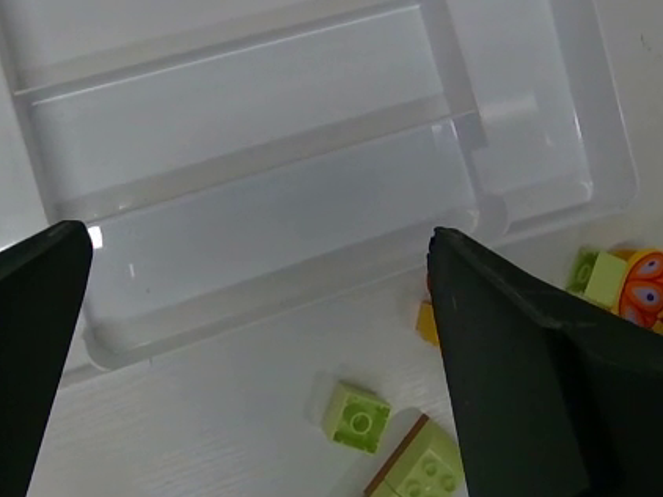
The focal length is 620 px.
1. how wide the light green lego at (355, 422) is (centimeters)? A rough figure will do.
4 cm
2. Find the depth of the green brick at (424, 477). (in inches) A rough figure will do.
15 in
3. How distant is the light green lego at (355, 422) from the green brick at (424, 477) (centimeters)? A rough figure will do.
5 cm
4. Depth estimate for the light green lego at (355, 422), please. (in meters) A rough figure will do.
0.38 m
